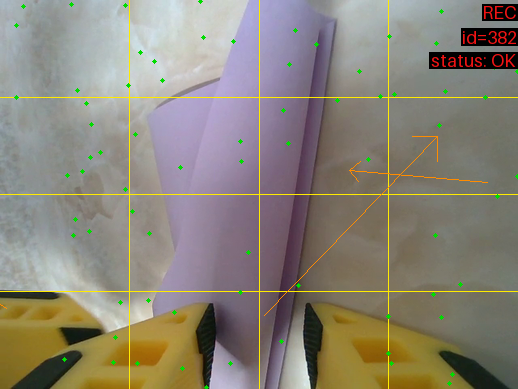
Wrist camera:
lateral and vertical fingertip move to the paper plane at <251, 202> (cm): left by 0.3, up by 3.6
